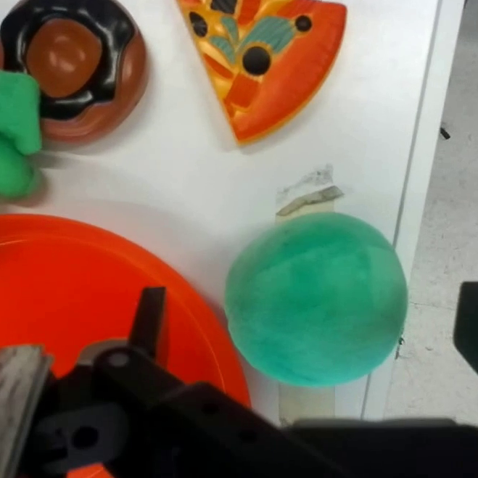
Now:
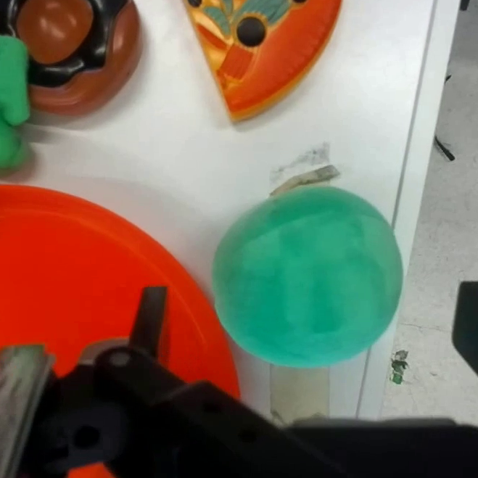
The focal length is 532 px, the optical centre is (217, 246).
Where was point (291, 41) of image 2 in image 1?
[296, 70]
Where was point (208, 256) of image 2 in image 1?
[219, 277]
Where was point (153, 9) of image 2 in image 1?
[159, 35]
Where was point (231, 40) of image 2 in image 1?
[236, 70]
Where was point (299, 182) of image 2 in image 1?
[304, 202]
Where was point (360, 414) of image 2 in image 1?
[364, 416]
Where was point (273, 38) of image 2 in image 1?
[278, 66]
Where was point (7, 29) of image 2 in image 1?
[18, 64]
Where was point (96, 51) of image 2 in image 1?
[105, 83]
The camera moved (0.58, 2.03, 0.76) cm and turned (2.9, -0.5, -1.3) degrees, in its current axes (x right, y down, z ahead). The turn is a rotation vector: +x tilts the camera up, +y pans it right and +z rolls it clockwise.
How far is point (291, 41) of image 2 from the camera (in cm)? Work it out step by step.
Match in image 1: (296, 70)
Lens distortion: small
Without the rotation = (296, 70) rotated by (-2.9, 0.5, 1.3) degrees = (303, 101)
Parallax in y = 101 - 41 = 60 px
Pixels from centre = 101 - 246 = -145 px
Depth = (focal length * move down - pixels from centre * move ahead) / parallax = (532 * 2.03 - (-145) * 0.76) / 60 = (1079.96 - (-110.2)) / 60 = 1190.16 / 60 = 19.8 cm
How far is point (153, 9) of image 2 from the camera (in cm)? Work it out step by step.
Match in image 1: (159, 35)
Lens distortion: small
Without the rotation = (159, 35) rotated by (-2.9, 0.5, 1.3) degrees = (169, 65)
Parallax in y = 65 - 9 = 56 px
Pixels from centre = 65 - 246 = -181 px
Depth = (focal length * move down - pixels from centre * move ahead) / parallax = (532 * 2.03 - (-181) * 0.76) / 56 = (1079.96 - (-137.56)) / 56 = 1217.52 / 56 = 21.7 cm
